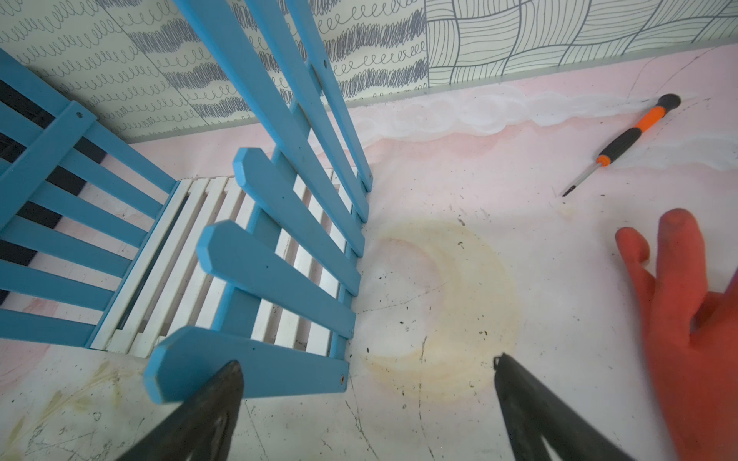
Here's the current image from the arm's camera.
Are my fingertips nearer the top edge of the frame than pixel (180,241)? No
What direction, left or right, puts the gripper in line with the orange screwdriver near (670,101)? Right
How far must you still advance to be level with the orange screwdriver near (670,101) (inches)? 8.1 in
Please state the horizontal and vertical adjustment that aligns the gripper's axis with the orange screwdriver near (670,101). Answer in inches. 11.2 in right, 3.0 in up
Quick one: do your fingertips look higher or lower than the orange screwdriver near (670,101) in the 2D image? Lower
